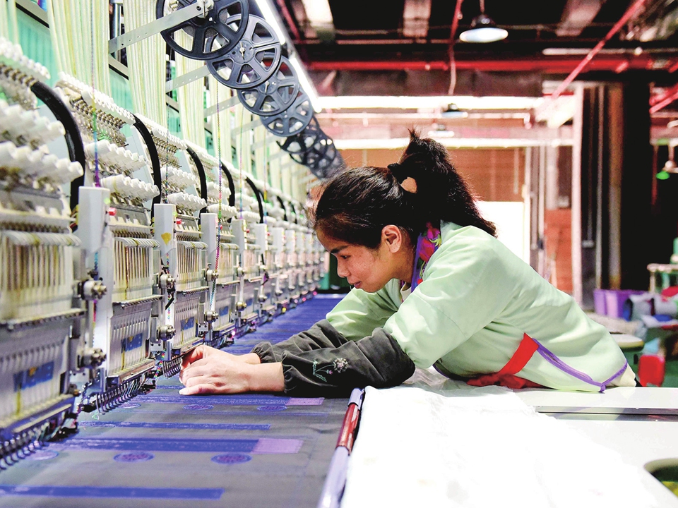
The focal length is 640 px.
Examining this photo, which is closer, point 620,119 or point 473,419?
point 473,419

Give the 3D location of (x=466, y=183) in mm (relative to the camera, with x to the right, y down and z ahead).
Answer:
(375, -209, 1892)

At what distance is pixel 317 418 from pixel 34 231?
2.32 feet

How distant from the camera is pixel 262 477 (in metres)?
1.06

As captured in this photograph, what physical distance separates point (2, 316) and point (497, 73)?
8.24 m

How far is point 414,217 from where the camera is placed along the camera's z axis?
1.80 meters

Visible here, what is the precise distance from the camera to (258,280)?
3362 millimetres

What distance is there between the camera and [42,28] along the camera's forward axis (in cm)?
226

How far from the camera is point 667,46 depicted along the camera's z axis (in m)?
7.78

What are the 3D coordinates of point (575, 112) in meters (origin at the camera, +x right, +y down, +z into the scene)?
(3.56, -2.13, 9.67)

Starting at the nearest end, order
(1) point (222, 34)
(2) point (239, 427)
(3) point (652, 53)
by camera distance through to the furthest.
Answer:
(2) point (239, 427) < (1) point (222, 34) < (3) point (652, 53)

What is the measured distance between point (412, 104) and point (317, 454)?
8873 mm

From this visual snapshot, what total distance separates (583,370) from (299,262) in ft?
11.3

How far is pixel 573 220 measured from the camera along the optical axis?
33.8ft

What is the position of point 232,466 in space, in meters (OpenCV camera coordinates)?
(-0.19, 0.37, 1.12)

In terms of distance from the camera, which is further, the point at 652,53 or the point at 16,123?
the point at 652,53

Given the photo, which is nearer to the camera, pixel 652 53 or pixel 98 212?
pixel 98 212

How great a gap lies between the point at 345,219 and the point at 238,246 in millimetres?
1298

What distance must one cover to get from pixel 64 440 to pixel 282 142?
4.44 m

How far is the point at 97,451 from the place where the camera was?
1198mm

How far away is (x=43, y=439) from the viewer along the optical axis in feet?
4.04

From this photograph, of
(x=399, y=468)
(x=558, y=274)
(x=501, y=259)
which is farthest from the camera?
(x=558, y=274)

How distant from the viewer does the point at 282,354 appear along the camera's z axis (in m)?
1.83
